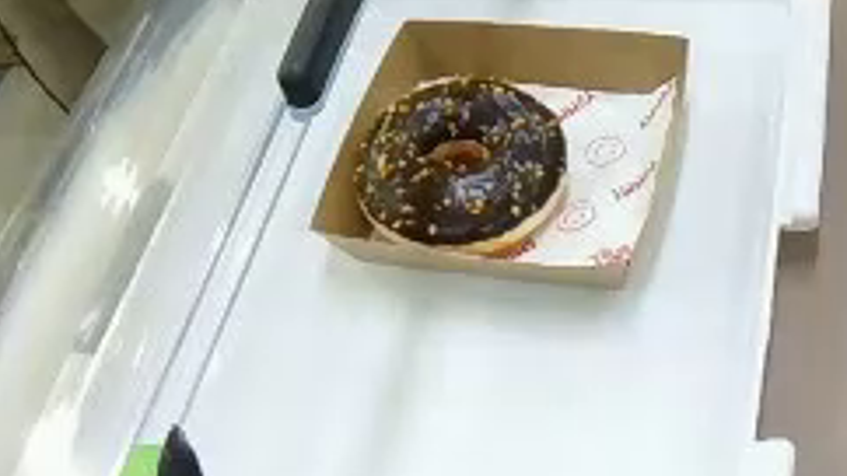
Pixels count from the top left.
The dark donut — how wide is it in reality?
1. 134 mm 2. 90 mm 3. 297 mm 4. 200 mm
2
300 mm of clearance, enough for the cardboard tray seen at (596, 61)?
1. Yes 2. No
1
I want to know how far the cardboard tray seen at (596, 61) is from the camera.
1. 586 mm 2. 1031 mm
1
